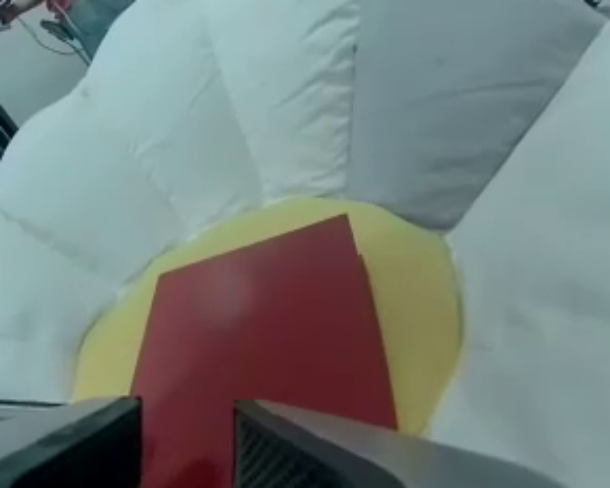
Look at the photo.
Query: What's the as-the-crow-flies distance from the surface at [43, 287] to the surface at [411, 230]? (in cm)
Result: 41.3 centimeters
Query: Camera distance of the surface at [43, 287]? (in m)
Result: 0.285 meters
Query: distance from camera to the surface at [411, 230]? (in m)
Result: 0.321 meters
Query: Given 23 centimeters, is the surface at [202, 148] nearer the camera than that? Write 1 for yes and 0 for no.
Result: 0
